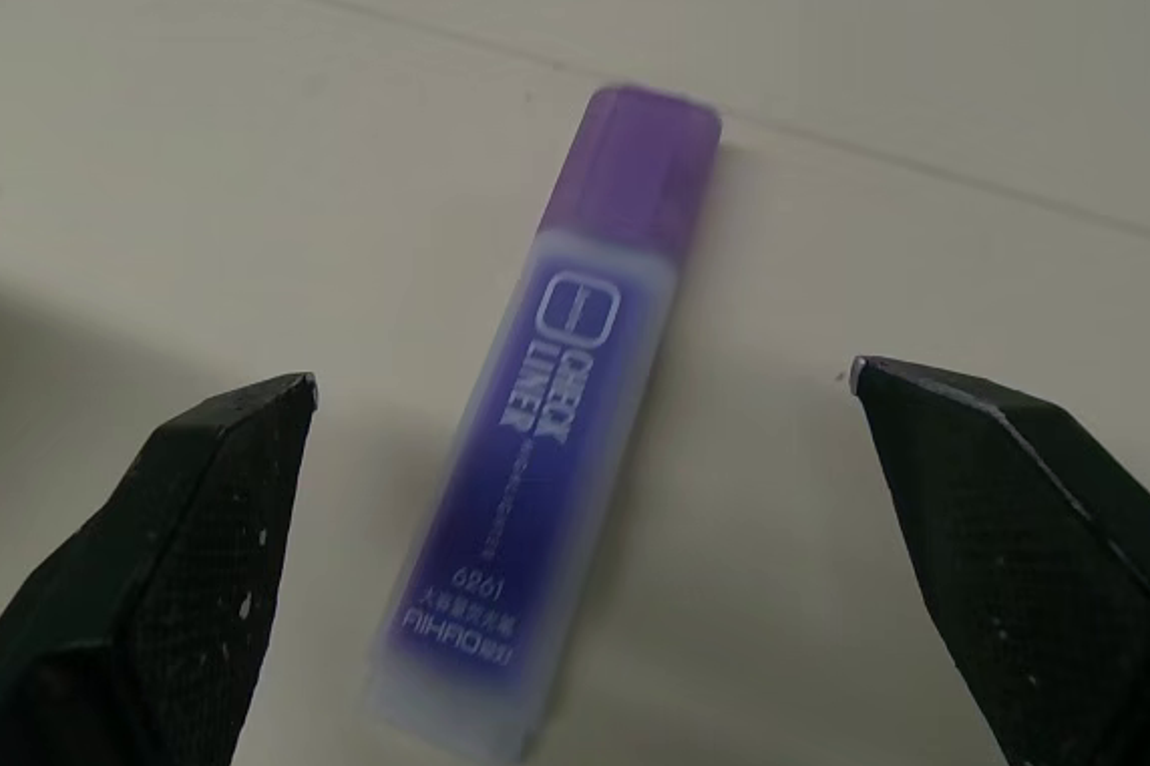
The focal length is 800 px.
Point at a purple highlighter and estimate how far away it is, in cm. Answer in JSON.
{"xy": [525, 513], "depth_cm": 11.6}
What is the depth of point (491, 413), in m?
0.124
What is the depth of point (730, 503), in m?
0.128
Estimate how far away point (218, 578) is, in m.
0.071
